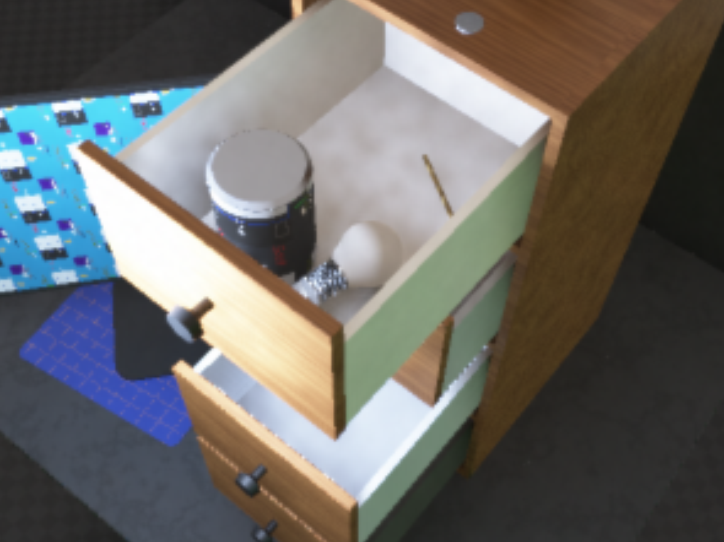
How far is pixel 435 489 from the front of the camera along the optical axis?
1.125 metres

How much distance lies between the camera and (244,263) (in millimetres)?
566

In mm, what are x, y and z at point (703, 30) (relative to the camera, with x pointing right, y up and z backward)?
(298, 210, -803)

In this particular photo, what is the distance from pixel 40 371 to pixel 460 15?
32.69 inches

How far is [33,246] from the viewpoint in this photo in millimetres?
1105

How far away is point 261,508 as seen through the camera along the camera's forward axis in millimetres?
1059

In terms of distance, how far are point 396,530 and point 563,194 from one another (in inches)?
19.98

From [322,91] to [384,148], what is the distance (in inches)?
2.81

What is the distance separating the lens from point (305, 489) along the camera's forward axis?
867 mm

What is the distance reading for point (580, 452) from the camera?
119.3 cm

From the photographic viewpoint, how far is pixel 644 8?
67.7 centimetres

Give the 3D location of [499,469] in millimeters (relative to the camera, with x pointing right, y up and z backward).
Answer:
(175, -253, -1181)

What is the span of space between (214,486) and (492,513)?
13.49 inches

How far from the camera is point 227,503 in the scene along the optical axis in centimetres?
115.7

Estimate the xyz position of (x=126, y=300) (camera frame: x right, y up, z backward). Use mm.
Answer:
(-323, -41, -1305)

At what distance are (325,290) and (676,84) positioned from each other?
0.392 meters

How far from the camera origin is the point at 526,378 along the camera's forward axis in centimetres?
109.7
